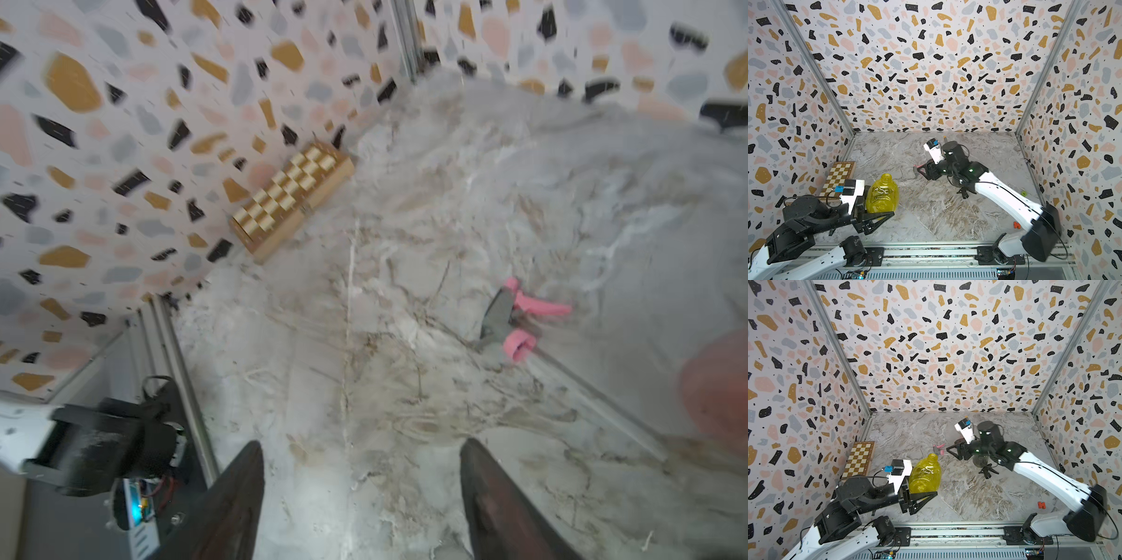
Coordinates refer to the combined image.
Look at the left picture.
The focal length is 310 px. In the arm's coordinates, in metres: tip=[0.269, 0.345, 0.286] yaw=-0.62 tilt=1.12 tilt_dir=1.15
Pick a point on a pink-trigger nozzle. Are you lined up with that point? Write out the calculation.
Pink-trigger nozzle: pixel (515, 321)
Where the gripper would land, going straight down: (467, 498)
Error right in the picture ≈ 0.081 m
Error up in the picture ≈ 0.156 m
Picture right, in the arm's axes = (cos(yaw), sin(yaw)) = (cos(-0.62), sin(-0.62)) = (0.814, -0.581)
Picture up, in the arm's axes = (-sin(yaw), cos(yaw)) = (0.581, 0.814)
Move = error right × picture right + error up × picture up = 0.081 × (0.814, -0.581) + 0.156 × (0.581, 0.814) = (0.157, 0.080) m
New position = tip + move = (0.269, 0.345) + (0.157, 0.080) = (0.426, 0.425) m
Length of the move = √(0.157² + 0.080²) = 0.176 m
Lined up (within 0.02 m)? 0.176 ≥ 0.02, so no
